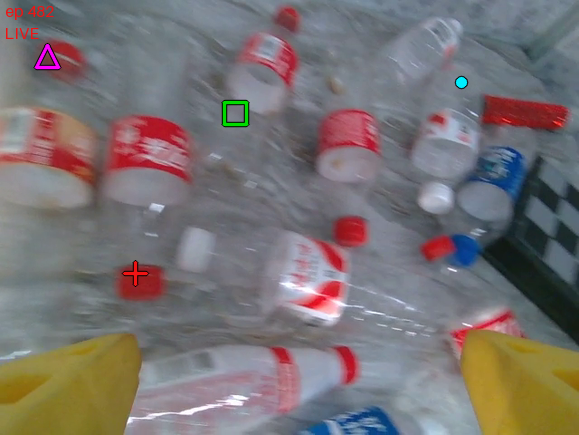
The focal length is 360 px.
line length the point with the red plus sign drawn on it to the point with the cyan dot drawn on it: 55.6cm
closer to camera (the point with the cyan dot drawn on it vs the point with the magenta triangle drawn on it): The point with the magenta triangle drawn on it
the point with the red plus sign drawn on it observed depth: 23.1cm
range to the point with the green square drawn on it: 37.0cm
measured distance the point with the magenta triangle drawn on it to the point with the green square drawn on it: 16.4cm
